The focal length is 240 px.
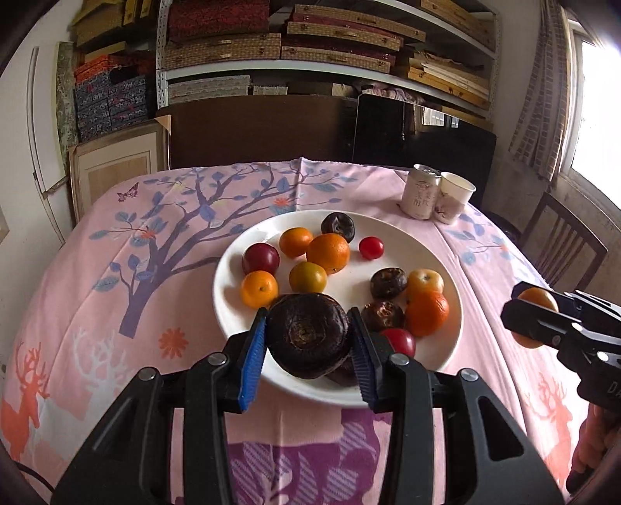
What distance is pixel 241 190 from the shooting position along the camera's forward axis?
42.3cm

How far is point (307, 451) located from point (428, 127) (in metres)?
1.303

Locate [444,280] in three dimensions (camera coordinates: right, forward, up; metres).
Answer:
(0.159, 0.244, -0.029)

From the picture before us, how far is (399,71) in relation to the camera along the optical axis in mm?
874

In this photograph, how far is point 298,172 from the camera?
48.2 cm

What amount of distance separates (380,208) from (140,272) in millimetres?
402

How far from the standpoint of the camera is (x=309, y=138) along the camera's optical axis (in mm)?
1021

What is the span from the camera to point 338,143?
1.056m

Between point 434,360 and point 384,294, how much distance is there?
0.278 ft

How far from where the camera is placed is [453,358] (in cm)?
20.0

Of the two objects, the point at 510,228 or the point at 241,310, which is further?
the point at 510,228

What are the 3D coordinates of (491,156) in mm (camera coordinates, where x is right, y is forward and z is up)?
(1144, 1060, 617)

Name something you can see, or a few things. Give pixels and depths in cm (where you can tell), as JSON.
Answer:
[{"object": "white plate", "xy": [438, 346], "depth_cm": 18.5}, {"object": "wooden chair", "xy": [565, 245]}, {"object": "orange fruit", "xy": [538, 299]}, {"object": "dark brown wrinkled fruit", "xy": [307, 334], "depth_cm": 10.4}]

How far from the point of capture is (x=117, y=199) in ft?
1.276

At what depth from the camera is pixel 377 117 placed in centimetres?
92.8

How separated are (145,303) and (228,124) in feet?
3.186

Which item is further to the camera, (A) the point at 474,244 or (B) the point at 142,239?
(A) the point at 474,244

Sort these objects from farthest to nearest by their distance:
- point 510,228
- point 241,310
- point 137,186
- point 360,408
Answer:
point 510,228 > point 137,186 > point 241,310 > point 360,408
